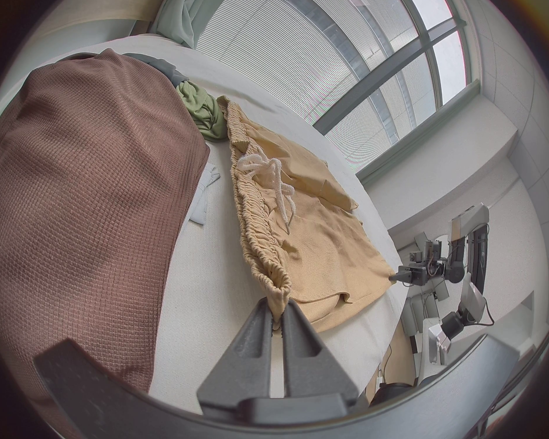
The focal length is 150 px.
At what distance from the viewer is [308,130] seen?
0.796 meters

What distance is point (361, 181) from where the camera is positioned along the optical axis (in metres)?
1.858

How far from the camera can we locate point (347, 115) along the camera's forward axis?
3.898 feet

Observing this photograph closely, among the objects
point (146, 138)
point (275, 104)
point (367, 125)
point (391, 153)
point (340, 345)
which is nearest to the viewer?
point (146, 138)

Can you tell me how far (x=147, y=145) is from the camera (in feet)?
0.313

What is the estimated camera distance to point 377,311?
0.939ft

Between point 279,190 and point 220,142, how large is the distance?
145 mm

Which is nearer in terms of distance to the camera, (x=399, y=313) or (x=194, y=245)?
(x=194, y=245)

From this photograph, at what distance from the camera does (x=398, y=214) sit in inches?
61.70

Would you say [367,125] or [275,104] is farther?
[367,125]

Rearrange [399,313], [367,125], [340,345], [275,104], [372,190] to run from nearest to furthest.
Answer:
[340,345] < [399,313] < [275,104] < [367,125] < [372,190]

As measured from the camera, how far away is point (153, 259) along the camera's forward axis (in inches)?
3.15

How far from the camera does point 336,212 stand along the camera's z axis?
0.353 m

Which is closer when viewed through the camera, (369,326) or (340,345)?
(340,345)

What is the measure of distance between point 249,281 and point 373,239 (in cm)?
55.2

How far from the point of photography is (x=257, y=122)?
0.358 m

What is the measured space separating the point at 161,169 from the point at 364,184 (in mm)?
2261

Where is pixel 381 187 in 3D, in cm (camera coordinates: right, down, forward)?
(142.5, -42.4, 173.0)

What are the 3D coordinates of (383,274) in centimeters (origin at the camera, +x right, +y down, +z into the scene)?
(27.5, 13.7, 31.8)

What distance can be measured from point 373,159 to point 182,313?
2257 mm

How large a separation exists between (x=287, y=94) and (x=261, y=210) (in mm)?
1336

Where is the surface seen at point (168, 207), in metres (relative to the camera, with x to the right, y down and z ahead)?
(-0.081, -0.009, 0.101)

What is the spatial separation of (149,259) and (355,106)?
170.2cm
